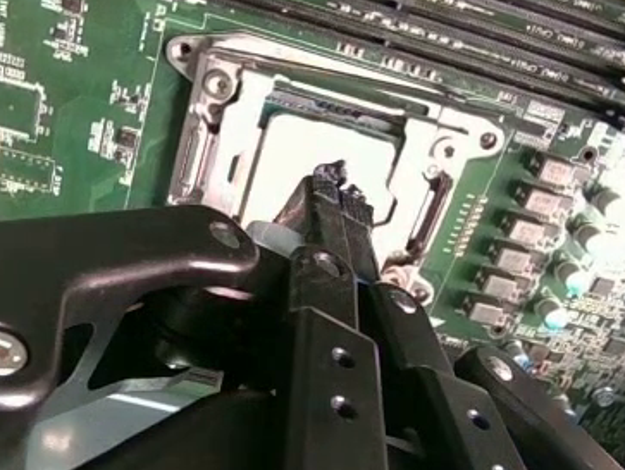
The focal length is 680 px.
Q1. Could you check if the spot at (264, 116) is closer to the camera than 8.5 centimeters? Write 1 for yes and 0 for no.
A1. 0

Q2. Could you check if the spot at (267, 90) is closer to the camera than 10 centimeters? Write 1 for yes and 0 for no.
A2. 0

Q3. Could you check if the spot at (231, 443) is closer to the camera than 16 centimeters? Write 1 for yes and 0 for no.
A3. 1

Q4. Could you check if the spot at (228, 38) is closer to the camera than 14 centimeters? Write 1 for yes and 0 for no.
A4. 0

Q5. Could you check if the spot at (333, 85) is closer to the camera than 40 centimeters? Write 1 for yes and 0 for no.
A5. 1

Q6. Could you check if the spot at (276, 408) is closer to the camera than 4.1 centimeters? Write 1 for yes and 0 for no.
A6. 0

